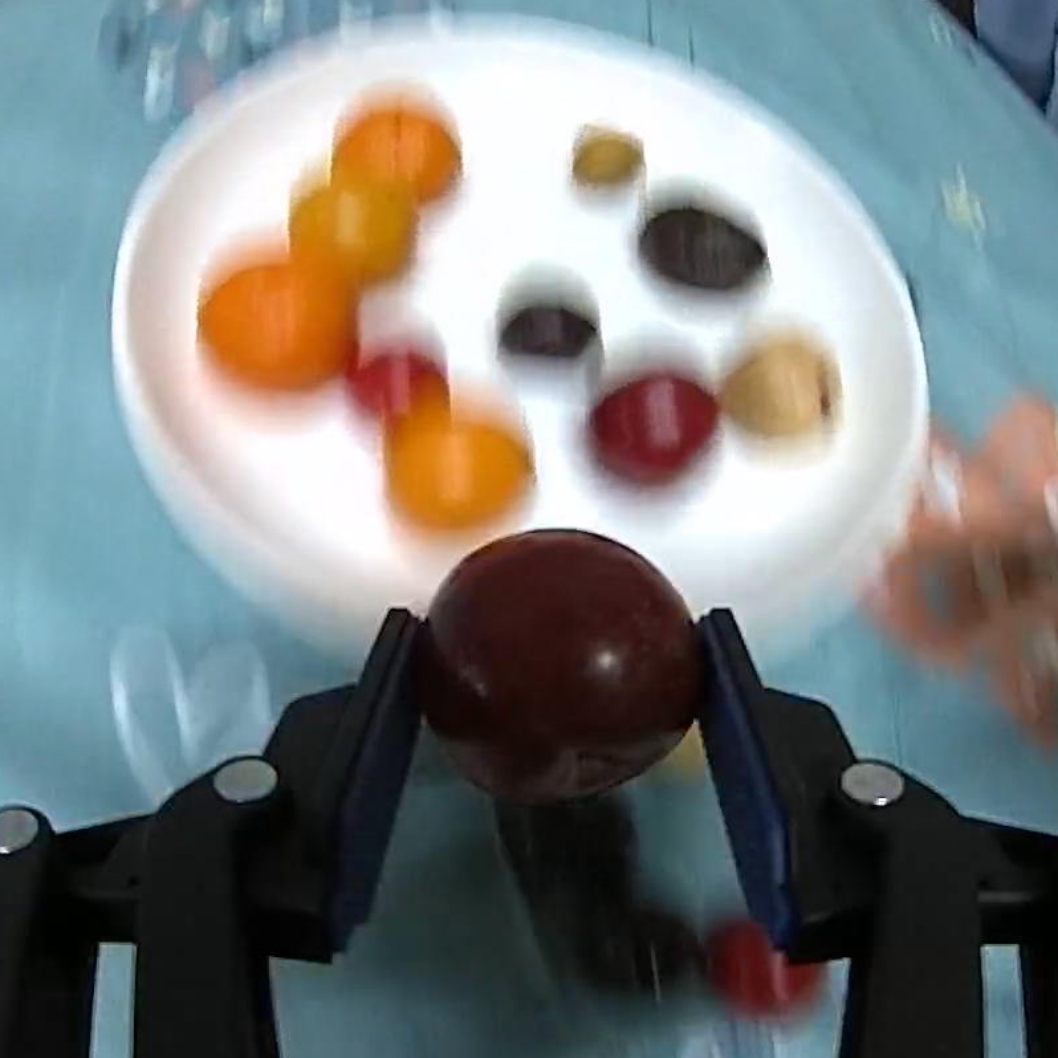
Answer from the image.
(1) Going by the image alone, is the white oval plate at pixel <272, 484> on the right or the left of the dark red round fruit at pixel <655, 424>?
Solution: left
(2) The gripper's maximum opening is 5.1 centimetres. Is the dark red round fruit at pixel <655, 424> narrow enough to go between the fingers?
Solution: yes
